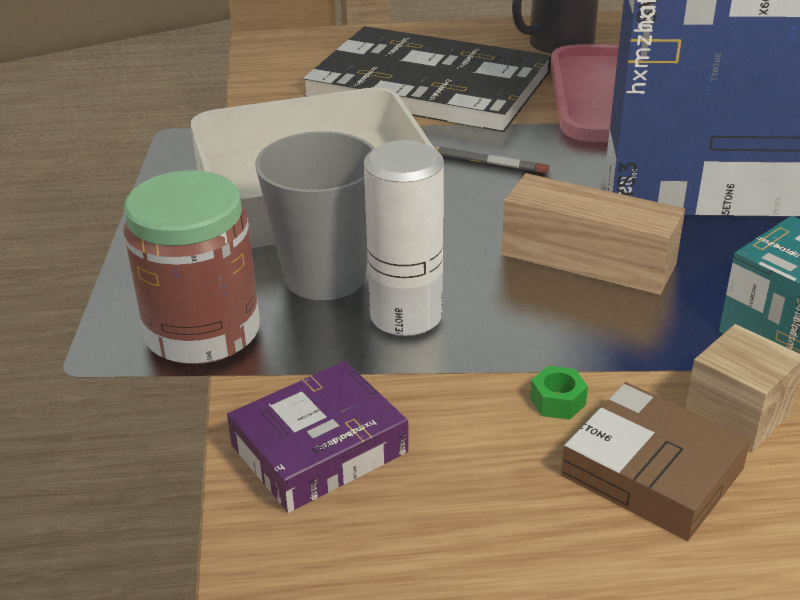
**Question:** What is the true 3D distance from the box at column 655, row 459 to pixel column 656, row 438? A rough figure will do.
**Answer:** ~2 centimetres

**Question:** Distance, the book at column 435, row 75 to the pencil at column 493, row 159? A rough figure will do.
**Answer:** ~16 centimetres

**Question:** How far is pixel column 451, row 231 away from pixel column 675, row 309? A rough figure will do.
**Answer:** ~20 centimetres

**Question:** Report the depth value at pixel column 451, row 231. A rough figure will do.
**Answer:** ~89 centimetres

